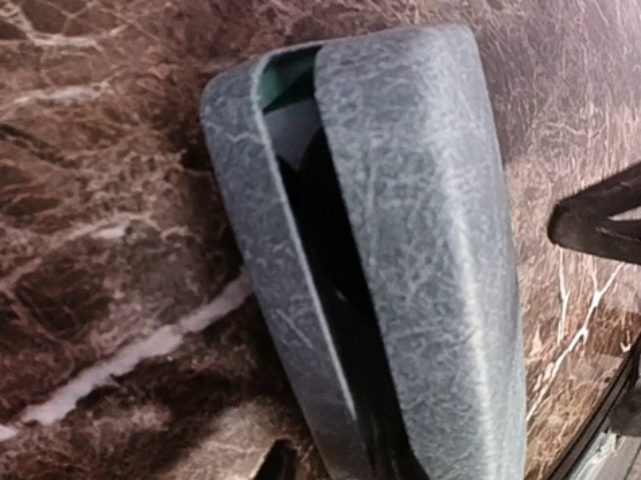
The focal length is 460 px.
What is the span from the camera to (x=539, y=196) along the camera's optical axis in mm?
203

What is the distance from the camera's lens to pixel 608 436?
382 mm

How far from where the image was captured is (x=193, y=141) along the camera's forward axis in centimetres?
9.5

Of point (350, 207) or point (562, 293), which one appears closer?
point (350, 207)

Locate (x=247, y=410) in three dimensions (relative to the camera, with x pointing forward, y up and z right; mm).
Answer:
(111, -43, -19)

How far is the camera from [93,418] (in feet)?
0.282

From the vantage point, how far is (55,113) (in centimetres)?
7.5

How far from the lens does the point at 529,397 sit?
0.225 m

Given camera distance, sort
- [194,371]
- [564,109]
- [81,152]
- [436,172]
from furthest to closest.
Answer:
[564,109] → [194,371] → [81,152] → [436,172]

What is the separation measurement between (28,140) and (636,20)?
19.64 inches

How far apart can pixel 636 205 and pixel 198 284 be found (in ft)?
0.412

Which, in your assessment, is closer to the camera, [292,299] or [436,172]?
[436,172]

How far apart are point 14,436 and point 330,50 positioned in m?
0.094

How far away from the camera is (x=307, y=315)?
0.281 ft

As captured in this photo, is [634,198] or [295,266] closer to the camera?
[295,266]

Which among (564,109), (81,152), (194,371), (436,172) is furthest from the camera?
(564,109)

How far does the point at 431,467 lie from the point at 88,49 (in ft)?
0.348

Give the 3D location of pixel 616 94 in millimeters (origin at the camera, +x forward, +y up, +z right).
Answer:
(290, 108, 226)

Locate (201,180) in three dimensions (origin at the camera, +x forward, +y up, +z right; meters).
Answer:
(0.097, 0.013, -0.026)

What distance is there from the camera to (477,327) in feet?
0.223

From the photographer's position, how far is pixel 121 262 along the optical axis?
8.8cm

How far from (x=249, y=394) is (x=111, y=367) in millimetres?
37
